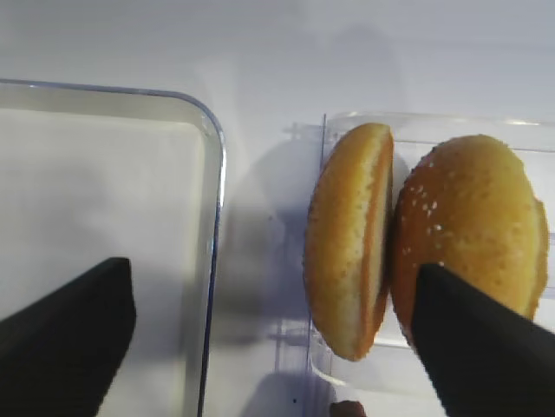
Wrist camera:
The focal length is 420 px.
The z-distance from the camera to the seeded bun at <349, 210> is 139 millimeters.
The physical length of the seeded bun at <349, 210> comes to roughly 84 millimeters.
